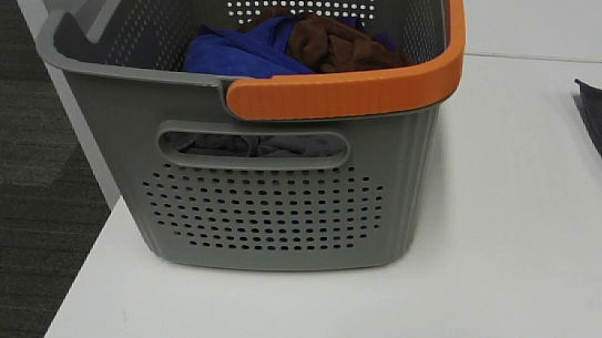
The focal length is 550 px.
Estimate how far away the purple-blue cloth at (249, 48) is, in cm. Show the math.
True size ≈ 10.6 cm
Opposite edges: (186, 55), (288, 45)
Size in pixels = √((288 - 186)² + (55 - 45)²) = 102 px
Distance from the camera = focal length · true size / size in pixels = 550 · 10.6 / 102 = 57.2 cm
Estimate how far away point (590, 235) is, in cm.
49.4
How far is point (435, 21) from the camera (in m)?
0.439
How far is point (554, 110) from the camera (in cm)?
62.3
